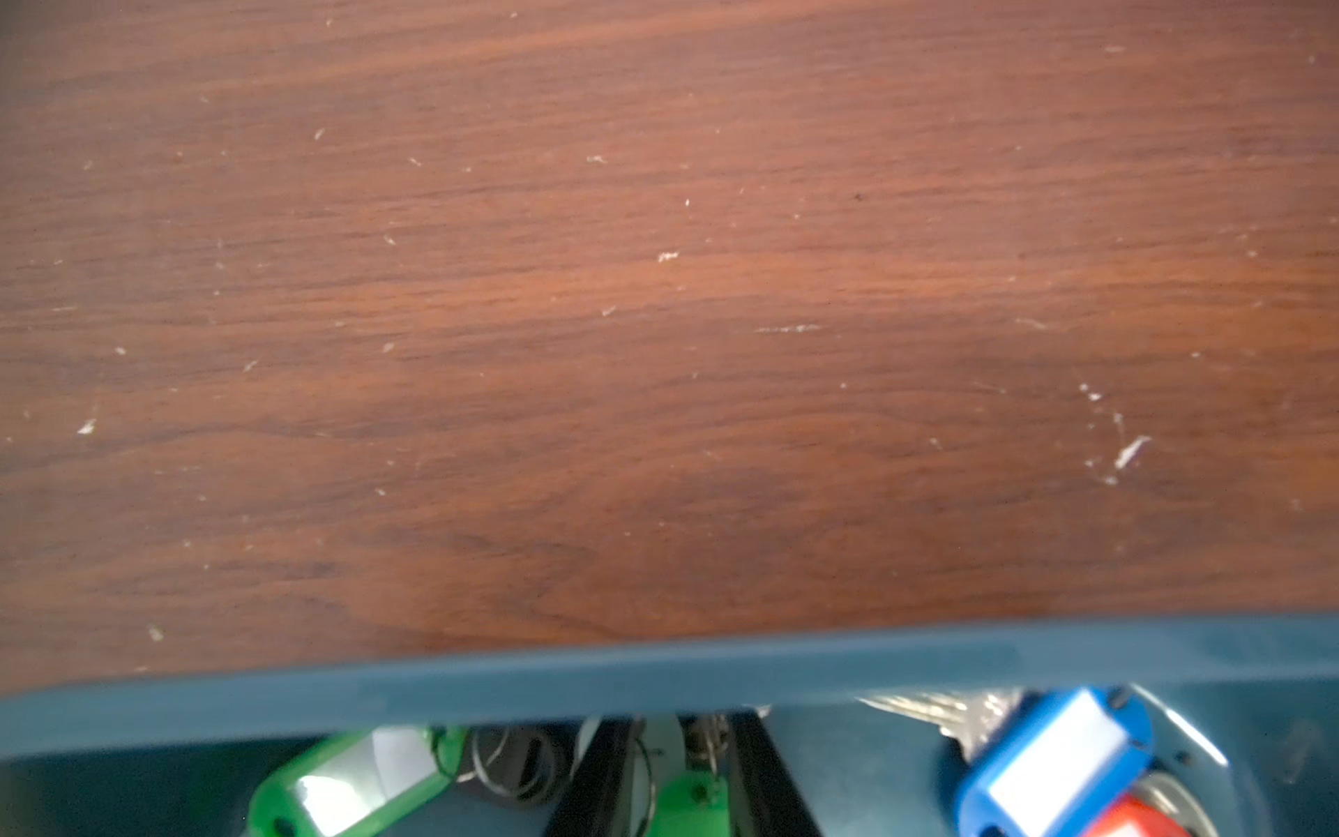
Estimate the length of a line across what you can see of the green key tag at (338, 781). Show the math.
True size ≈ 4.0 cm
Endpoints: (263, 781), (452, 781)
Size in the image = 452 - 263 = 189 px
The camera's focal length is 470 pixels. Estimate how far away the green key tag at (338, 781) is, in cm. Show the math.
Depth = focal length · true size / size in the image = 470 · 4.0 / 189 = 9.9 cm
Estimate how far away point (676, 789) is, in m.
0.09
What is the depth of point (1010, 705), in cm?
10.1
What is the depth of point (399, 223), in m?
0.12
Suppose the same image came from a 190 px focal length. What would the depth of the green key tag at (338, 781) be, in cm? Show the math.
Depth = focal length · true size / size in the image = 190 · 4.0 / 189 = 4.0 cm
